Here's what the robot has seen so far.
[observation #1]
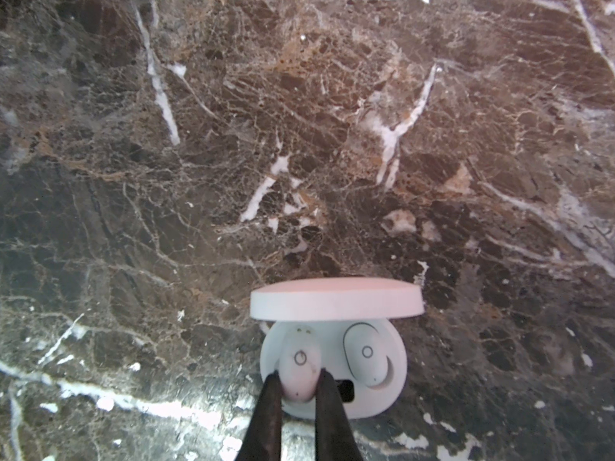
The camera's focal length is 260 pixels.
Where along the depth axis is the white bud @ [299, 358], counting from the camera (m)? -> About 0.086m
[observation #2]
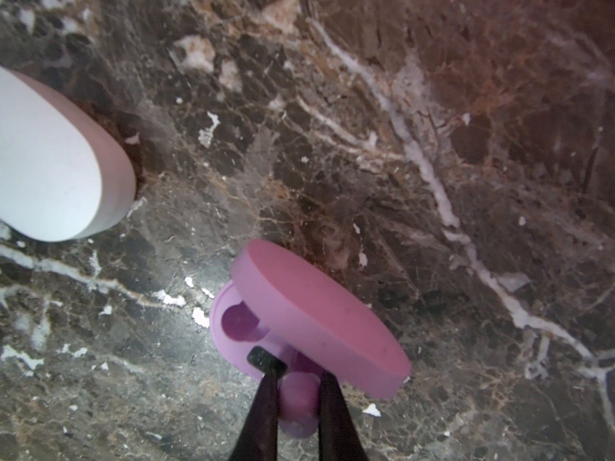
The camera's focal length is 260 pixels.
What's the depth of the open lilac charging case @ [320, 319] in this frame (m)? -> About 0.061m
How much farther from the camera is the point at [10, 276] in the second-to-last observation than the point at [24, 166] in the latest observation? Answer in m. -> 0.048m
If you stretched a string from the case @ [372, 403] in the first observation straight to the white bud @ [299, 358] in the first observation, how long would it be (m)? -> About 0.041m
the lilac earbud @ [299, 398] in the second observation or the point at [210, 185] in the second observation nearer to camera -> The lilac earbud @ [299, 398] in the second observation
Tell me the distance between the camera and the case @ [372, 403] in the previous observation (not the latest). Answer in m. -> About 0.102m
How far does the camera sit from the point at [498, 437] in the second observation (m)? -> About 0.128m
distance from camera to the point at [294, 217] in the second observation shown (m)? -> About 0.109m
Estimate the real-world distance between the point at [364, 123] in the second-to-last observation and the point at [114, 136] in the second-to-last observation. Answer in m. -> About 0.137m
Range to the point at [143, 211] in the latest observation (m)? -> About 0.106m
